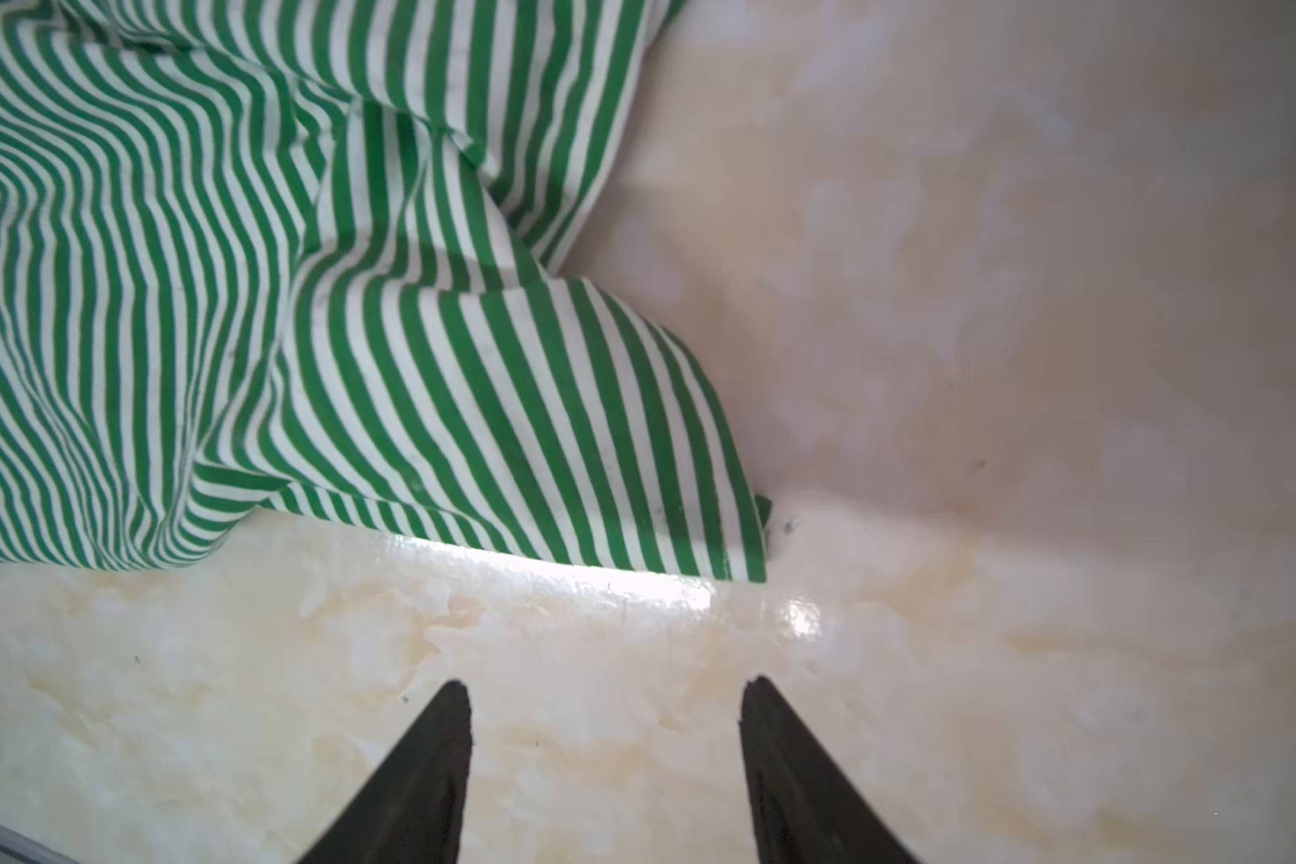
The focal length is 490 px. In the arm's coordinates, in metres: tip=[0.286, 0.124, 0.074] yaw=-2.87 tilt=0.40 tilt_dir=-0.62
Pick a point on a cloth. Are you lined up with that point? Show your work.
Cloth: pixel (251, 207)
Spot straight below the gripper: (645, 564)
Offset right in the picture ~ -0.126 m
Offset up in the picture ~ 0.105 m
Picture right, in the arm's axes = (cos(yaw), sin(yaw)) = (cos(-2.87), sin(-2.87)) = (-0.963, -0.268)
Picture up, in the arm's axes = (-sin(yaw), cos(yaw)) = (0.268, -0.963)
Move = offset right * picture right + offset up * picture up = -0.126 * (-0.963, -0.268) + 0.105 * (0.268, -0.963) = (0.149, -0.067) m
New position = tip + move = (0.286, 0.124) + (0.149, -0.067) = (0.435, 0.057) m
Length of the move = sqrt(0.149**2 + (-0.067)**2) = 0.163 m
Lined up (within 0.02 m)? 0.163 >= 0.02, so no
